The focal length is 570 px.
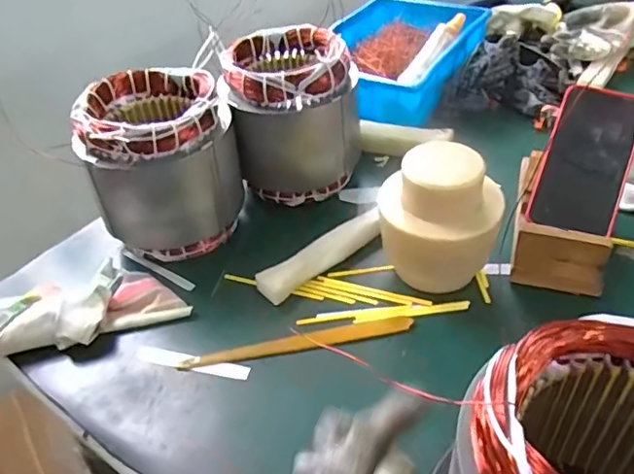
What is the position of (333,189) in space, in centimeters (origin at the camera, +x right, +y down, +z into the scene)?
(1.9, -5.6, 67.0)

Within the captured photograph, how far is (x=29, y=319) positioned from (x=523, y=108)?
25.78 inches

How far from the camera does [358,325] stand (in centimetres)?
52.7

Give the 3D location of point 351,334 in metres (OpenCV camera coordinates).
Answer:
(0.032, 0.089, 0.520)

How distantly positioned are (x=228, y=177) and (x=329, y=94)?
0.450 feet

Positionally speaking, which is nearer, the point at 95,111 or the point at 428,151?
the point at 428,151

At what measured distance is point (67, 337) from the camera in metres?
0.518

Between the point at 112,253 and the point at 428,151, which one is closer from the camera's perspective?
the point at 428,151

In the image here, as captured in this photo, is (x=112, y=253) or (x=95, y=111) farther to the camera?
(x=112, y=253)

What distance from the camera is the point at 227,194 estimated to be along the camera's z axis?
595mm

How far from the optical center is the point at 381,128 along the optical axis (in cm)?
68.2

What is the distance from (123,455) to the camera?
1.490ft

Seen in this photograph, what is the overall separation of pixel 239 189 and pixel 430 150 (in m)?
0.219

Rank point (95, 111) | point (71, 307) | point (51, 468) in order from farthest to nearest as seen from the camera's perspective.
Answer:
point (51, 468), point (95, 111), point (71, 307)

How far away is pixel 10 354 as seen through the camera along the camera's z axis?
51.6 centimetres

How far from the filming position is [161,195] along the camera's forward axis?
1.839ft

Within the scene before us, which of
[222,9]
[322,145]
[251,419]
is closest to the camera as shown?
[251,419]

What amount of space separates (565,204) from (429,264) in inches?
6.22

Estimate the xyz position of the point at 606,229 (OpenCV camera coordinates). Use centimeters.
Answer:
(27.8, -0.7, 54.6)

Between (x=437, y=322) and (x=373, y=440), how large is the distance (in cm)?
26.5

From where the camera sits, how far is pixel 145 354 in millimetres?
515

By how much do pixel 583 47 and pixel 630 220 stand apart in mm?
353

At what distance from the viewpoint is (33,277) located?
2.081 feet
